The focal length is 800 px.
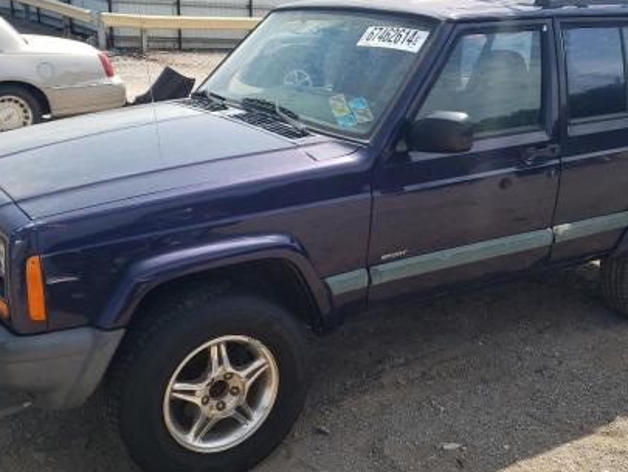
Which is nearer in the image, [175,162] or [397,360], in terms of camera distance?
[175,162]

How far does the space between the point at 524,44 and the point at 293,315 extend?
5.93 feet

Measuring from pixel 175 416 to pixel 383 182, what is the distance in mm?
1308

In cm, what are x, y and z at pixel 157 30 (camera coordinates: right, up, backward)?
(-394, 518, -2012)

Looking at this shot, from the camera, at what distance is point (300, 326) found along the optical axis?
11.4ft

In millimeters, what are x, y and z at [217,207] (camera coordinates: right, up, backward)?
(-367, 110, -3050)

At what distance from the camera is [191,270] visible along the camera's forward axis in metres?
2.99

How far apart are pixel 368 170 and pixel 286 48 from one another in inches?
46.1

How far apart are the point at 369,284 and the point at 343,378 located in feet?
2.77

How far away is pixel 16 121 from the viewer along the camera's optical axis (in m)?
8.61

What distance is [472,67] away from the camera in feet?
12.3

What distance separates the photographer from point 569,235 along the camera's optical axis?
13.8 ft

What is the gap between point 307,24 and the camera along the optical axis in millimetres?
4290

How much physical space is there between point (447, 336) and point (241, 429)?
1.76m

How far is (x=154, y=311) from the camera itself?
10.0ft

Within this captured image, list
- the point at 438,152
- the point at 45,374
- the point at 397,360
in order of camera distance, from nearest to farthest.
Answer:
the point at 45,374 → the point at 438,152 → the point at 397,360

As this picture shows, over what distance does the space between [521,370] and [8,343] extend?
2.69 meters

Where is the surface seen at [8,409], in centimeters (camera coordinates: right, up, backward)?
(-145, -82, -381)

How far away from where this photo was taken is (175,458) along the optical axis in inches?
124

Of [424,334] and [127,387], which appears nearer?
[127,387]

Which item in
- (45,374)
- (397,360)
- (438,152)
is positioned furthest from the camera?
(397,360)

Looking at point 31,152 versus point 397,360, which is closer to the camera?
point 31,152

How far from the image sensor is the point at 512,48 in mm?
3926
